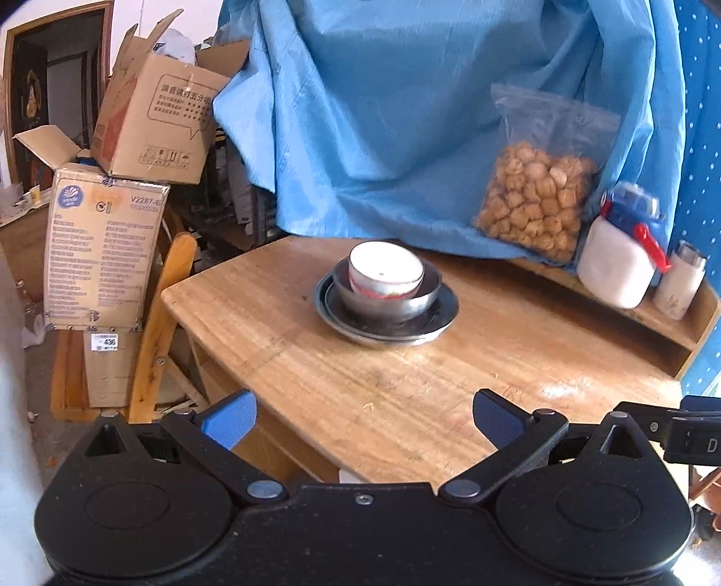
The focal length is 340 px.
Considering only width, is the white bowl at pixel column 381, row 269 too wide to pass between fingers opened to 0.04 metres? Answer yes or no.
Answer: yes
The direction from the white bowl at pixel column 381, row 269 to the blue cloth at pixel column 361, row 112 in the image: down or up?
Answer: up
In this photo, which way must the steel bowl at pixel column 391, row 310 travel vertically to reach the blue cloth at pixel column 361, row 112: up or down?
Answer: up
